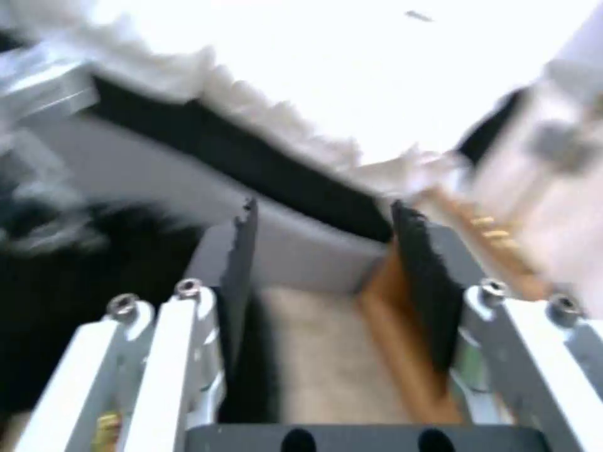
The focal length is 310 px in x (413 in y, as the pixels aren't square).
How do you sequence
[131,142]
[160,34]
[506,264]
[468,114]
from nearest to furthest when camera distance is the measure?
[160,34] < [131,142] < [506,264] < [468,114]

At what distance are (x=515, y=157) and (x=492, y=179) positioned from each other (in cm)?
9.2

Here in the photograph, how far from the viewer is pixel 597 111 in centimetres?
76.5

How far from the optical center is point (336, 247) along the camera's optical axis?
3.278 feet

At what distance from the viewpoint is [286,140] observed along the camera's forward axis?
2.533 feet

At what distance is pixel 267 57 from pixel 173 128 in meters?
0.246

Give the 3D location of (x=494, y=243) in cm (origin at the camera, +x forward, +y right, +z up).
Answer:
(82.9, 52.7, -3.5)

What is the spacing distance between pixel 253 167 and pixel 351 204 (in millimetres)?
353

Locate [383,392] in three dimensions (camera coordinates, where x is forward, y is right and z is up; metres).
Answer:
(0.944, 0.255, -0.387)

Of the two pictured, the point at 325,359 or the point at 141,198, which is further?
the point at 325,359

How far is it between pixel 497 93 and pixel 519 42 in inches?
7.36

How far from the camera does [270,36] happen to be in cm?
65.4

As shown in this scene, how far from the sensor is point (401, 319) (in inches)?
44.72

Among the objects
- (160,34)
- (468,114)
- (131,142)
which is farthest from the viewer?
(468,114)

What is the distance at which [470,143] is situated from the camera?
1193 millimetres

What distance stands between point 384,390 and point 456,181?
0.695 meters

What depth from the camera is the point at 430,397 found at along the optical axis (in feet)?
2.983

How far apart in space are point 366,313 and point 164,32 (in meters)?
0.883

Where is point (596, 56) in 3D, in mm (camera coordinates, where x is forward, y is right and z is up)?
(686, 664, 287)

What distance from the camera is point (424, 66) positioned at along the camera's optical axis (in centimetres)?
110.7

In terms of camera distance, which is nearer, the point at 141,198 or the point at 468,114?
the point at 141,198

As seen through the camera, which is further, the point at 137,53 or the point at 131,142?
the point at 131,142

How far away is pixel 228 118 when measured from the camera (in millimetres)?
700
